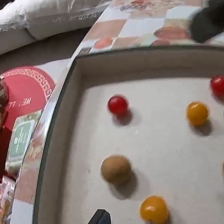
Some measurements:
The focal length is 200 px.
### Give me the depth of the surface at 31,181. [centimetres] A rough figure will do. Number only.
20

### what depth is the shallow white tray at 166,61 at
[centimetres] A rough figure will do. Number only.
22

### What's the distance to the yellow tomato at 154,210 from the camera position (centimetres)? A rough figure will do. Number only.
13

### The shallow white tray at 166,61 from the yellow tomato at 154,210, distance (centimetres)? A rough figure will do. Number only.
16

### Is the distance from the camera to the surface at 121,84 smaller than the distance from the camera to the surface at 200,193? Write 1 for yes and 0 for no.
0

